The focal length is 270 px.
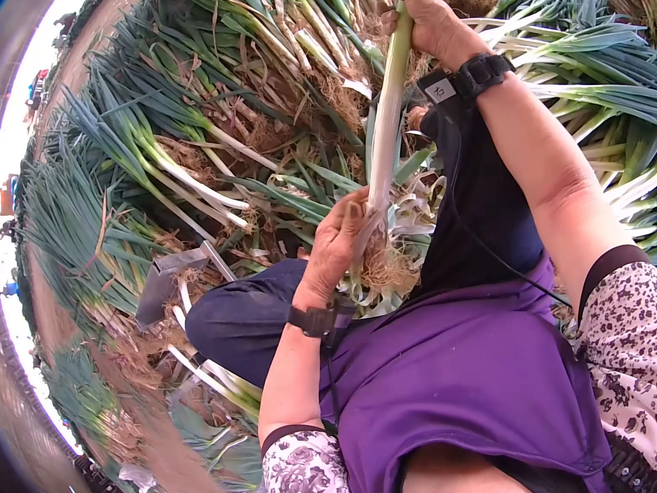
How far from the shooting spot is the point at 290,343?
1.041ft

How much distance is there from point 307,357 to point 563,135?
0.388 meters

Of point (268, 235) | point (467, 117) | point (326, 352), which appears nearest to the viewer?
point (467, 117)

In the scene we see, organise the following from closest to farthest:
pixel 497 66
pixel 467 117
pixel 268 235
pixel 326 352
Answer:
pixel 497 66 < pixel 467 117 < pixel 326 352 < pixel 268 235

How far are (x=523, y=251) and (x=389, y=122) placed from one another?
230 millimetres

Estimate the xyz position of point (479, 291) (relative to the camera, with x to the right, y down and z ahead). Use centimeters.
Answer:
(18.7, 5.7, 29.1)

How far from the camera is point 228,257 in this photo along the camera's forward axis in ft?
3.051

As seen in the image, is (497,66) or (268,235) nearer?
(497,66)

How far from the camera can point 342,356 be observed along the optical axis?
37.1cm

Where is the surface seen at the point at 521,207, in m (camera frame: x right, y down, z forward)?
(0.229, -0.049, 0.256)

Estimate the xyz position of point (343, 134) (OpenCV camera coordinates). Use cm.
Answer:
(3.4, -30.0, 67.1)

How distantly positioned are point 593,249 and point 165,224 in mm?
1122

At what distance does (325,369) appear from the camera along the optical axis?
0.380 m

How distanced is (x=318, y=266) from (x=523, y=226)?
26.0cm

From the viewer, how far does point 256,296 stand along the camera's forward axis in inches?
18.63

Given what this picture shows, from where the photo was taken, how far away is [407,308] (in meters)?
0.335

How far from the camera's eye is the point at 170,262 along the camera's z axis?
0.576 metres

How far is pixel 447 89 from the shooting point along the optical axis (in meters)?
0.225

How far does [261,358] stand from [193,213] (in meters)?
0.722

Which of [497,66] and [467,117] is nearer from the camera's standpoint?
[497,66]

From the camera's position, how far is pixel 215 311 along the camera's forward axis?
415 mm

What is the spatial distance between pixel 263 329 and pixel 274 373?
110mm
